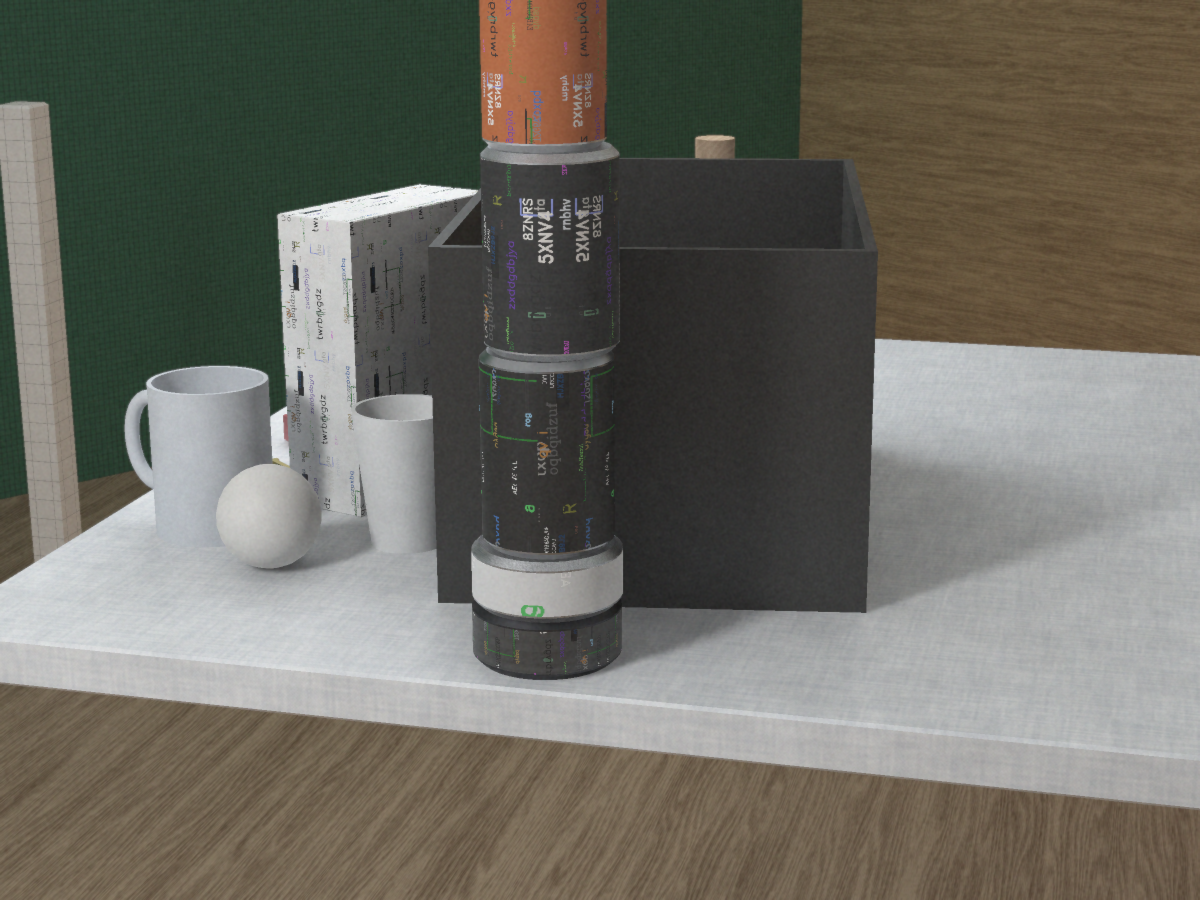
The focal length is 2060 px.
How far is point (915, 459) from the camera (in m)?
1.553
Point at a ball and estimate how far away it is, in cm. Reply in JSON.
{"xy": [268, 516], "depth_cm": 128.3}
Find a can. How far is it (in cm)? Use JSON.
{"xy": [547, 583], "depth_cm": 111.4}
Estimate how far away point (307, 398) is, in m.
1.423
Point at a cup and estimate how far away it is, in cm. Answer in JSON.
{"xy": [397, 470], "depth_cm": 132.4}
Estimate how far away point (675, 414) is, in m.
1.213
